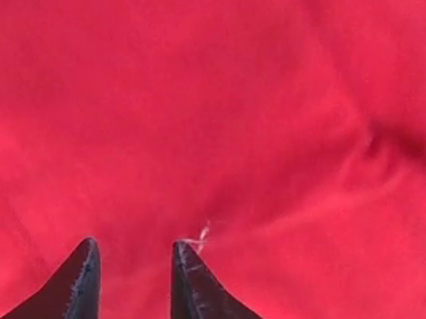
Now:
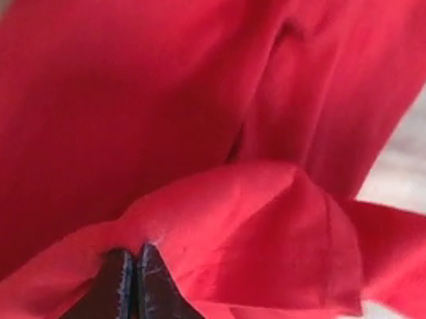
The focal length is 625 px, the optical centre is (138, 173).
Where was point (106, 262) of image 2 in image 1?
on the gripper
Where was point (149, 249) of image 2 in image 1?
on the gripper
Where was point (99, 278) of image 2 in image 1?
on the gripper
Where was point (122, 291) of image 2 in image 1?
on the gripper
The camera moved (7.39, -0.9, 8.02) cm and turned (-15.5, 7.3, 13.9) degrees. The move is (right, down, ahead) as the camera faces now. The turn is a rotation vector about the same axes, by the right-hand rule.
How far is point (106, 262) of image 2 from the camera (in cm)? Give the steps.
Match in image 1: it moves with the camera, so can't triangulate
Depth ≈ 13.0 cm
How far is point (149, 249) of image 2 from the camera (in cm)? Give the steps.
Match in image 1: it moves with the camera, so can't triangulate
Depth ≈ 13.8 cm
